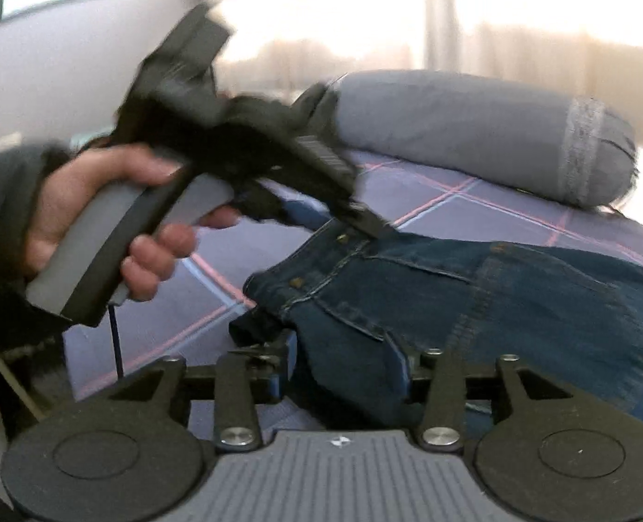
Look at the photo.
Tell which is farther away: the spot at (244, 380) or the spot at (164, 150).

The spot at (164, 150) is the farther one.

Am I right that the spot at (386, 38) is closer to the camera than the spot at (74, 142), or not? (Y/N)

Y

Which has the larger distance to the camera, the spot at (423, 43) or the spot at (109, 5)?

I'd go with the spot at (109, 5).

Tell me how far it is between the spot at (109, 5) and the spot at (423, 43). Round it.

roughly 112 cm

Checking: how far is the spot at (95, 21) from my camera right now? Round it.

Around 80 cm.

